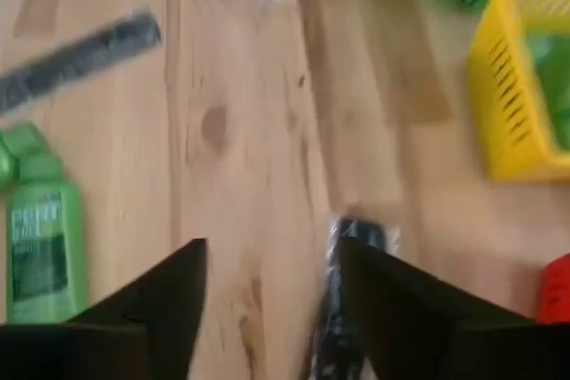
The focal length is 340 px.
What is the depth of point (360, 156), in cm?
21.7
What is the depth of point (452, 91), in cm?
22.6
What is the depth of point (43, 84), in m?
0.240
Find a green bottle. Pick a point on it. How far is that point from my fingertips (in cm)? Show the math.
Where the fingertips would meet: pixel (279, 248), depth ≈ 10.9 cm
Green bottle: pixel (557, 68), depth ≈ 18.2 cm
Ahead = object depth − fingertip depth = 18.2 − 10.9 = 7.3 cm
Right of the fingertips ≈ 15.6 cm
Down from the fingertips ≈ -8.4 cm
Distance = √(ahead² + right² + down²) = √(7.3² + 15.6² + (-8.4)²) = 19.2 cm
